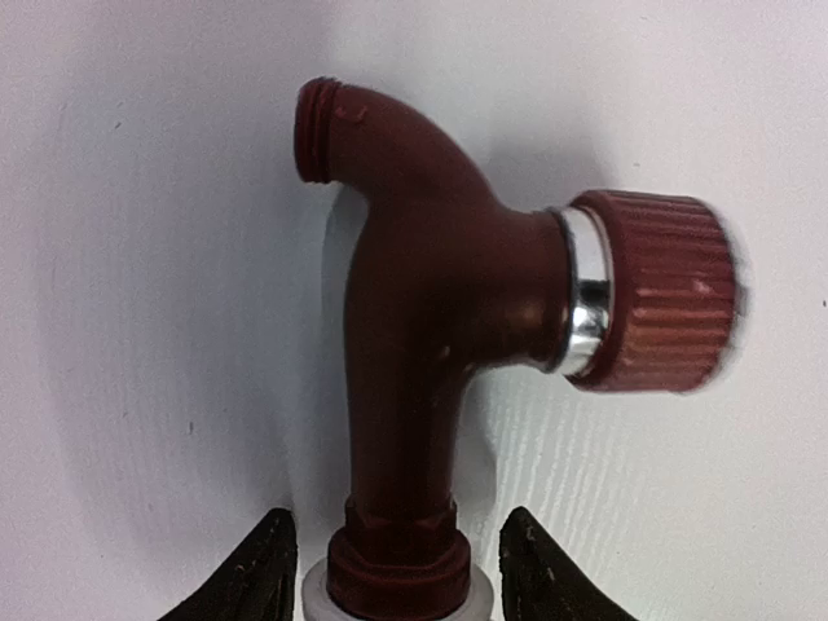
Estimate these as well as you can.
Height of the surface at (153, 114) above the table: 0.0 centimetres
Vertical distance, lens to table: 9.1 centimetres
